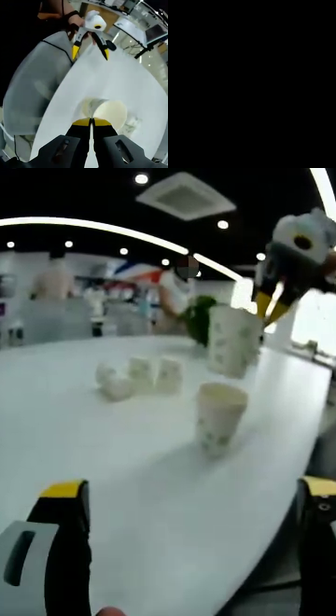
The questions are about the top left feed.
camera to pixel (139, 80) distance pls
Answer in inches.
~15.9 in
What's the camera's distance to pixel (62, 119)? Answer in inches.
~10.8 in
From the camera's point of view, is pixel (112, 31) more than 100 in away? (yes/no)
no
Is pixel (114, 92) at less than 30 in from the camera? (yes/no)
yes
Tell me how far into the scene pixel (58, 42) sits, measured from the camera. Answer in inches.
~9.1 in
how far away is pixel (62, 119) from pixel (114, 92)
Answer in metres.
~0.274 m
